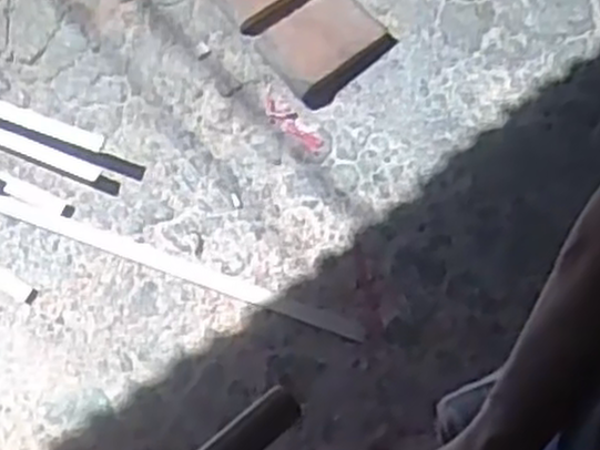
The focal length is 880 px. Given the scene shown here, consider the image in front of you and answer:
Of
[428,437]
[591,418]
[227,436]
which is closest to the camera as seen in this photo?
[591,418]

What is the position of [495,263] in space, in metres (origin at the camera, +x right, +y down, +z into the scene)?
(0.310, 0.062, 1.448)

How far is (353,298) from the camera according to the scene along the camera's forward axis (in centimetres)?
143.3

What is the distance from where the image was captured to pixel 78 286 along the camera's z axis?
1392 mm

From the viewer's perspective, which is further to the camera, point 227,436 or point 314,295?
point 314,295

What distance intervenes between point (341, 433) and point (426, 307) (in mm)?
242

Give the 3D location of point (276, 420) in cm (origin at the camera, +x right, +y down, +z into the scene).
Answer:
(-1.7, 14.0, 62.9)

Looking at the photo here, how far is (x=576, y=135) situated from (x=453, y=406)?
792mm

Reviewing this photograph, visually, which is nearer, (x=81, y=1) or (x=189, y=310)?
(x=189, y=310)

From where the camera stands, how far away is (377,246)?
1.46 m

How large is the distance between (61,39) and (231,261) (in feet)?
1.67

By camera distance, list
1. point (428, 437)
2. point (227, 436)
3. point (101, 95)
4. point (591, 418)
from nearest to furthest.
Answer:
1. point (591, 418)
2. point (227, 436)
3. point (428, 437)
4. point (101, 95)

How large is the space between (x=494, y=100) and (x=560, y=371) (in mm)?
1096

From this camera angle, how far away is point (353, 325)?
1413 mm

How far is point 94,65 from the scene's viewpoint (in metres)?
1.53

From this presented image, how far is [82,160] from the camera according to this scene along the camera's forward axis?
1427 millimetres

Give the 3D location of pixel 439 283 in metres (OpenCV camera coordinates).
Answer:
(0.221, 0.094, 1.436)

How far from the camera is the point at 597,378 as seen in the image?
20.70 inches

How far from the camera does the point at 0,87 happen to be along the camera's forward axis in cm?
150.7

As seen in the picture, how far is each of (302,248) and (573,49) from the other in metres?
0.62

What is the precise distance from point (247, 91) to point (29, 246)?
0.46 m

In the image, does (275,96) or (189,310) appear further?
(275,96)

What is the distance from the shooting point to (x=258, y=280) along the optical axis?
142.3 centimetres
